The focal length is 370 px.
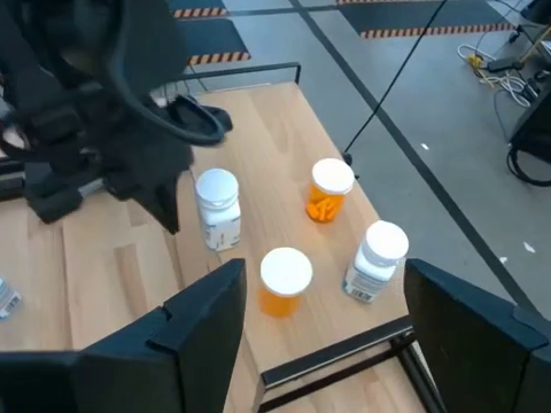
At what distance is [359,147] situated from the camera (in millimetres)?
1972

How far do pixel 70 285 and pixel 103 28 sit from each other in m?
0.406

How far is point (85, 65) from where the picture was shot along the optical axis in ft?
0.749

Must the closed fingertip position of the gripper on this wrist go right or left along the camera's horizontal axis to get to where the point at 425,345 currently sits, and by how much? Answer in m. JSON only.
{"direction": "right", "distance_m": 0.021}

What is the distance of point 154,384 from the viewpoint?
0.172 feet

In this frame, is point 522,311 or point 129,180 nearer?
point 522,311

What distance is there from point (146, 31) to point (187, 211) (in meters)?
0.397

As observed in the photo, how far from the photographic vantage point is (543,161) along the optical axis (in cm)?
200.6

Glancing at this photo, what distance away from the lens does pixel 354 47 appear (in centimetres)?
254.6

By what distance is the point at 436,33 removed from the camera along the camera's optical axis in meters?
2.814

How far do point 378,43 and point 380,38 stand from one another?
68mm

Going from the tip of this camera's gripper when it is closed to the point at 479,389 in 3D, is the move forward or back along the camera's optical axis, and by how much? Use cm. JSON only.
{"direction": "back", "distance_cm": 3.9}

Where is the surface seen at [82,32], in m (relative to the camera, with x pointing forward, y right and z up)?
(0.208, -0.105, 0.095)

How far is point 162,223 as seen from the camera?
368 mm

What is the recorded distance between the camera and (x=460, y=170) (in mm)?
1942

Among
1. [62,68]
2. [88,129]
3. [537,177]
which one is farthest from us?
[537,177]

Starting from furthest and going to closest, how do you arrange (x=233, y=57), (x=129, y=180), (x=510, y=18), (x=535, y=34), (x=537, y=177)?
(x=510, y=18)
(x=535, y=34)
(x=233, y=57)
(x=537, y=177)
(x=129, y=180)

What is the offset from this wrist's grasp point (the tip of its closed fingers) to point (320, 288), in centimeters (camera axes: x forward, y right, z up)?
(27.8, 3.1, -6.6)

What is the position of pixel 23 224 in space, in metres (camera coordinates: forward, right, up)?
(0.562, -0.369, -0.026)

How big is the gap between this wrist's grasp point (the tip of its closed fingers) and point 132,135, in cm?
23.1

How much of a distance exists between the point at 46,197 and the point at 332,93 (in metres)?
2.103

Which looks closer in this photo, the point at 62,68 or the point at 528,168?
the point at 62,68

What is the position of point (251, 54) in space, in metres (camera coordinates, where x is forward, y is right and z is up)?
(2.366, -0.145, 0.960)

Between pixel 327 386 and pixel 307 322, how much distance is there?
15.9 centimetres

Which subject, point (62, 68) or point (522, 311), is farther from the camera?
point (62, 68)

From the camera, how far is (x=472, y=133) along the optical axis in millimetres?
2139

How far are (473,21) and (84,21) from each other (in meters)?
3.603
